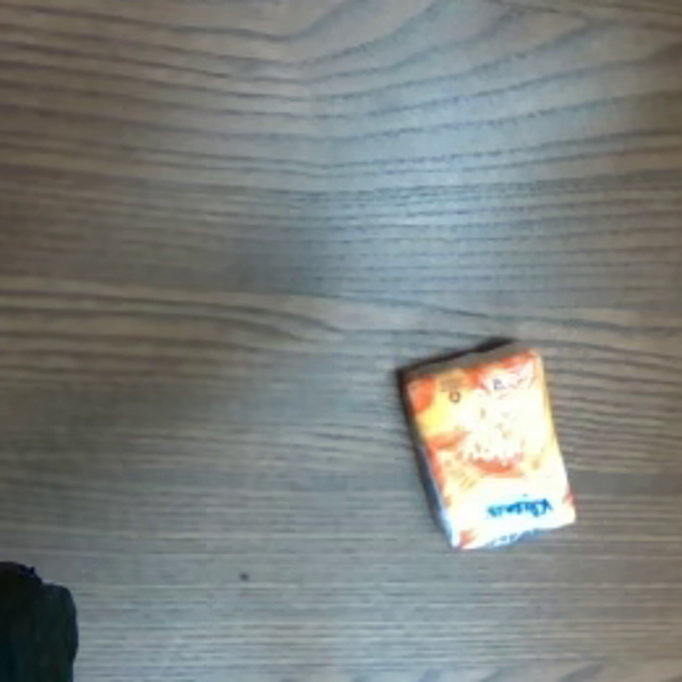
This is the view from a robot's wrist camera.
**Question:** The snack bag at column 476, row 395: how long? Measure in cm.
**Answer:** Around 7.8 centimetres.

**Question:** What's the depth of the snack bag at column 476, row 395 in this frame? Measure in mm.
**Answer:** Around 325 millimetres.

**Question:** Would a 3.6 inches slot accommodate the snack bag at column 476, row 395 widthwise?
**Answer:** Yes.

